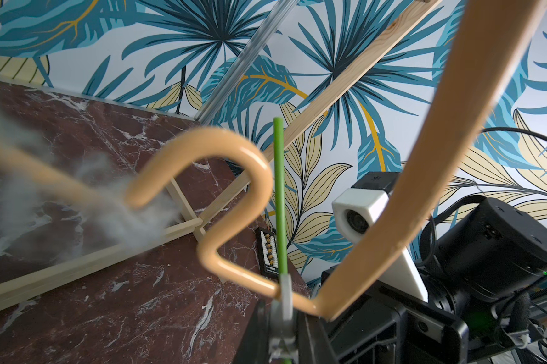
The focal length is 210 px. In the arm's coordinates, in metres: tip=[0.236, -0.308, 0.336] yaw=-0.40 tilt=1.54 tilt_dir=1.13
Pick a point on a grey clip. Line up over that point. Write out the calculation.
Grey clip: pixel (282, 320)
Spot straight below the gripper: (283, 307)
Offset right in the picture ≈ -0.007 m
Offset up in the picture ≈ -0.011 m
Picture right, in the arm's axes = (cos(yaw), sin(yaw)) = (cos(-0.40), sin(-0.40)) = (0.921, -0.389)
Picture up, in the arm's axes = (-sin(yaw), cos(yaw)) = (0.389, 0.921)
Move = offset right × picture right + offset up × picture up = -0.007 × (0.921, -0.389) + (-0.011) × (0.389, 0.921) = (-0.011, -0.007) m
Target = tip + move = (0.236, -0.308) + (-0.011, -0.007) = (0.225, -0.315) m
Length of the move = √((-0.011)² + (-0.007)²) = 0.013 m
Lined up already (within 0.02 m)? 0.013 < 0.02, so yes
